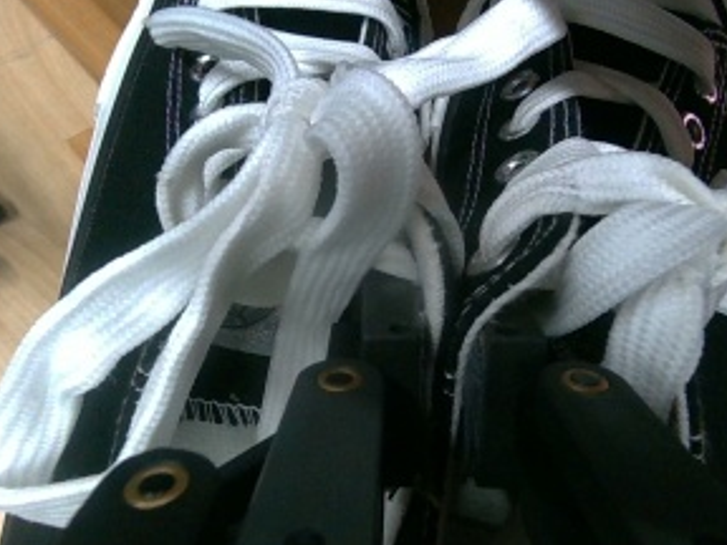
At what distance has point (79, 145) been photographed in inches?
15.75

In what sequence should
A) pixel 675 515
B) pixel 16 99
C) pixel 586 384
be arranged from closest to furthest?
pixel 675 515 → pixel 586 384 → pixel 16 99

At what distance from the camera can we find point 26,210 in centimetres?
38.5

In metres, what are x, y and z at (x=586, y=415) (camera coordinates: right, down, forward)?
(0.028, 0.018, 0.067)

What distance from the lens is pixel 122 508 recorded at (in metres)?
0.06

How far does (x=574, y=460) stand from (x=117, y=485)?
51 millimetres

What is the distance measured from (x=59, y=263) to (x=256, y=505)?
1.218 ft

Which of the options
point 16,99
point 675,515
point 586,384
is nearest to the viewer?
point 675,515

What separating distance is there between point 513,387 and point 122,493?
2.08 inches

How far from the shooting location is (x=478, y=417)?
0.08 meters

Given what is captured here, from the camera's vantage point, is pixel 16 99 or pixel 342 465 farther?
pixel 16 99

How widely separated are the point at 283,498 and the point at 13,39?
1.739ft

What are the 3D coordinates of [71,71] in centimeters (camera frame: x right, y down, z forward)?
(-23.5, -16.2, 44.2)

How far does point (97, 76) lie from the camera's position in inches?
8.10

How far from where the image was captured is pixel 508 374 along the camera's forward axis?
8.0cm

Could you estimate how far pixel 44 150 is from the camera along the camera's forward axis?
408 mm

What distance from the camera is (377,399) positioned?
7.1cm

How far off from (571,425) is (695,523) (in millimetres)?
17

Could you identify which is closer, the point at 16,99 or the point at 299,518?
the point at 299,518

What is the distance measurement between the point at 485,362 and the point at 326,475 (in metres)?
0.03

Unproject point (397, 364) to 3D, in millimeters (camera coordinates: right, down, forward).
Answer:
(5, 14, 82)

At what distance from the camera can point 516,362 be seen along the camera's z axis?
8.0 centimetres

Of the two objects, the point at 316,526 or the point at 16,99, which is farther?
the point at 16,99
